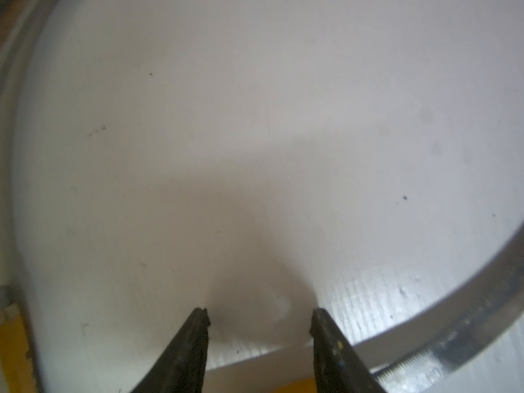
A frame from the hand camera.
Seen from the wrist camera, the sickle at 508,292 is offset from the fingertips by 4.1 inches to the right.
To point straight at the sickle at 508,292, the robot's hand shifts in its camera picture up.
